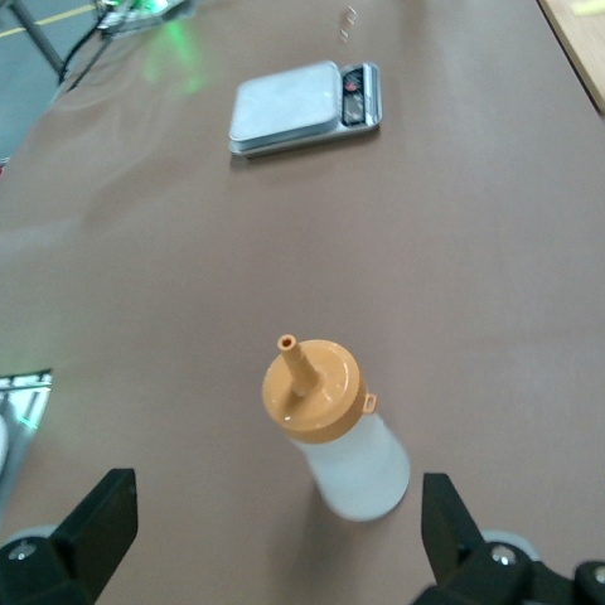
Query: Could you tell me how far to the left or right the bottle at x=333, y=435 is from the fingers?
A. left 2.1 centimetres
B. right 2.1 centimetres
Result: B
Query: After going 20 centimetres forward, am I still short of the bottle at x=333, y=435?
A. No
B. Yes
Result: A
